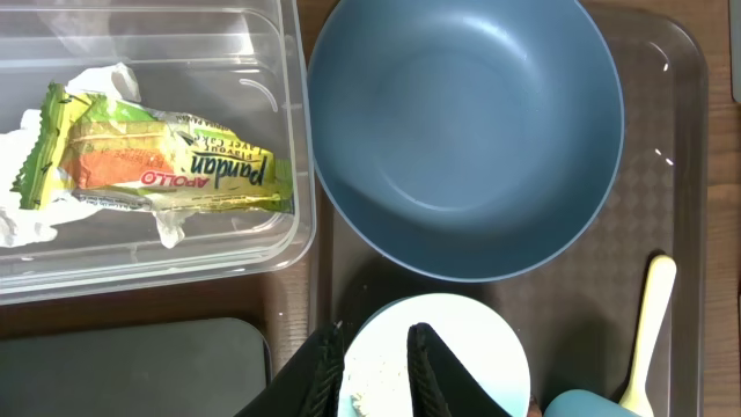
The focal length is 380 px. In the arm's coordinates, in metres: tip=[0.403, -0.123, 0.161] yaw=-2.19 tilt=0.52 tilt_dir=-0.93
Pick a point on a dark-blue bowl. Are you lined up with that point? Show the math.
Dark-blue bowl: pixel (467, 96)
Where the gripper would land: (329, 267)
Error right in the image ≈ 0.098 m
Error up in the image ≈ 0.124 m
Image right, in the arm's axes = (cos(yaw), sin(yaw)) = (cos(-2.19), sin(-2.19)) = (-0.580, -0.814)
Image up, in the arm's axes = (-sin(yaw), cos(yaw)) = (0.814, -0.580)
Move = error right × image right + error up × image up = 0.098 × (-0.580, -0.814) + 0.124 × (0.814, -0.580) = (0.044, -0.152) m
Target = tip + move = (0.403, -0.123) + (0.044, -0.152) = (0.447, -0.275) m
Distance to move = √(0.044² + (-0.152)²) = 0.158 m
Lined up (within 0.02 m)? 0.158 ≥ 0.02, so no
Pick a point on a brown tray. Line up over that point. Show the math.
Brown tray: pixel (570, 305)
Where the gripper would land: (329, 267)
Error right in the image ≈ 0.183 m
Error up in the image ≈ -0.031 m
Image right, in the arm's axes = (cos(yaw), sin(yaw)) = (cos(-2.19), sin(-2.19)) = (-0.580, -0.814)
Image up, in the arm's axes = (-sin(yaw), cos(yaw)) = (0.814, -0.580)
Move = error right × image right + error up × image up = 0.183 × (-0.580, -0.814) + (-0.031) × (0.814, -0.580) = (-0.131, -0.131) m
Target = tip + move = (0.403, -0.123) + (-0.131, -0.131) = (0.272, -0.254) m
Distance to move = √((-0.131)² + (-0.131)²) = 0.185 m
Lined up before moving (within 0.02 m)? 0.185 ≥ 0.02, so no
